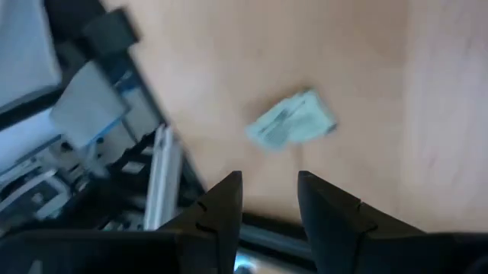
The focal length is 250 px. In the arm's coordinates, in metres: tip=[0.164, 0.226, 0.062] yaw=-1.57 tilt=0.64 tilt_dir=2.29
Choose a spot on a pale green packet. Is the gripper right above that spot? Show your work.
Pale green packet: at (293, 121)
Going straight down, the gripper lands at: (316, 101)
Offset right in the picture ~ -0.012 m
Offset up in the picture ~ -0.021 m
Picture right, in the arm's axes = (cos(yaw), sin(yaw)) = (cos(-1.57), sin(-1.57)) = (0.001, -1.000)
Picture up, in the arm's axes = (-sin(yaw), cos(yaw)) = (1.000, 0.001)
Move = offset right * picture right + offset up * picture up = -0.012 * (0.001, -1.000) + (-0.021) * (1.000, 0.001) = (-0.021, 0.012) m
Goal = tip + move = (0.164, 0.226) + (-0.021, 0.012) = (0.143, 0.238) m
Length of the move = sqrt((-0.021)**2 + 0.012**2) = 0.024 m
Lined up (within 0.02 m)? 0.024 >= 0.02, so no
